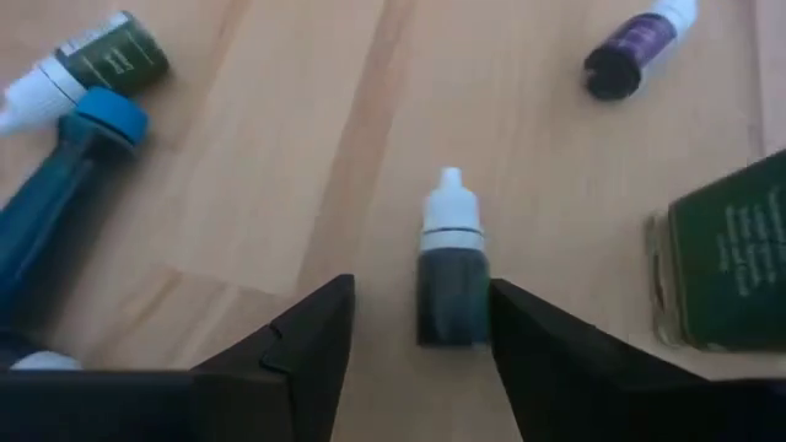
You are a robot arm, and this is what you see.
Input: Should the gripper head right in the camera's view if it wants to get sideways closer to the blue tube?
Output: No
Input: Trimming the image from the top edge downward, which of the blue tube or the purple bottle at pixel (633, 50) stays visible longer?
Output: The blue tube
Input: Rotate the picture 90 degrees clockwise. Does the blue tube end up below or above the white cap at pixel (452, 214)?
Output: Above
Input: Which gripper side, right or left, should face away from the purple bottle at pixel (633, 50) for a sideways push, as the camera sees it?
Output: Left
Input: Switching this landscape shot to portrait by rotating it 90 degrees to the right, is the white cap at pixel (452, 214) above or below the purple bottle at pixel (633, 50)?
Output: Above
